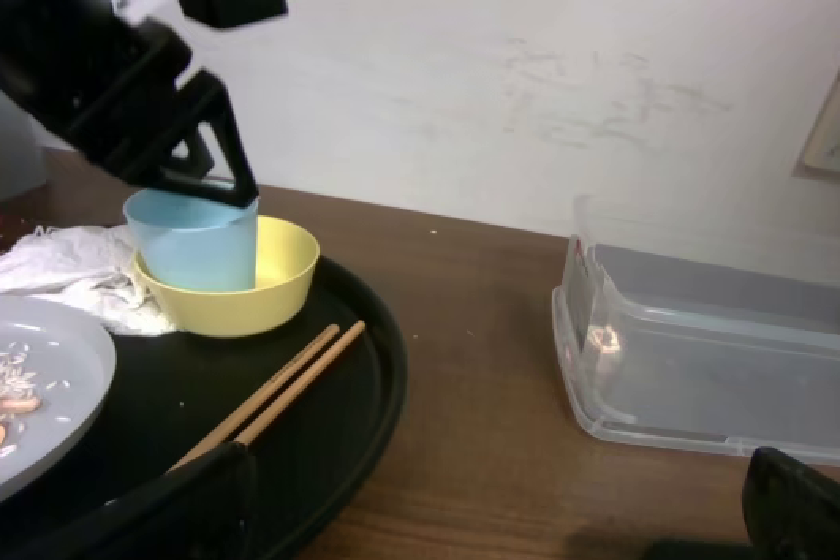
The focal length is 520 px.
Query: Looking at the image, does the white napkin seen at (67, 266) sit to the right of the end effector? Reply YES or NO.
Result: NO
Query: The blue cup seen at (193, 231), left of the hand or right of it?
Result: From what I can see, left.
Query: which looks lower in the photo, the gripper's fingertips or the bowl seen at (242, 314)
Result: The gripper's fingertips are lower in the photo.
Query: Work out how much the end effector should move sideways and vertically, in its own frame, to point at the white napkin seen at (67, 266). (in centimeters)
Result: The gripper should go 29.0 cm to the left and 6.0 cm down.
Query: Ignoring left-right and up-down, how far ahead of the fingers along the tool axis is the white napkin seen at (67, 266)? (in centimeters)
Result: 24.1 cm from the fingertips.
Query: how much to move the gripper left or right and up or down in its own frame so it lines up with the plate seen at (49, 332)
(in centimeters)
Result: The alignment correction needed for the plate seen at (49, 332) in gripper coordinates is 28.3 cm to the left and 9.1 cm down.
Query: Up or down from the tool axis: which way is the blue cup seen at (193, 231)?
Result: In the gripper's frame, pointing straight at the blue cup seen at (193, 231) requires the gripper to move down.
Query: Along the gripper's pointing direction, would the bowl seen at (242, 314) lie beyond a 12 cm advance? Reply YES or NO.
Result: YES
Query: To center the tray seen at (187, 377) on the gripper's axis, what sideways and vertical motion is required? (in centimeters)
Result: To center the tray seen at (187, 377) on the tool axis, the gripper moves 19.7 cm to the left and 11.7 cm down.
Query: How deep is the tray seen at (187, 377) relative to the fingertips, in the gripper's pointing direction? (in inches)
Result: It's 7.7 in.
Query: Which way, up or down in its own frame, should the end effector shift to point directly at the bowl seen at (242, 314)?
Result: For pointing at the bowl seen at (242, 314), the required vertical shift in the end effector's frame is down.
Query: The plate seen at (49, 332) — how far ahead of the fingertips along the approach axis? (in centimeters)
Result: About 20.4 cm.
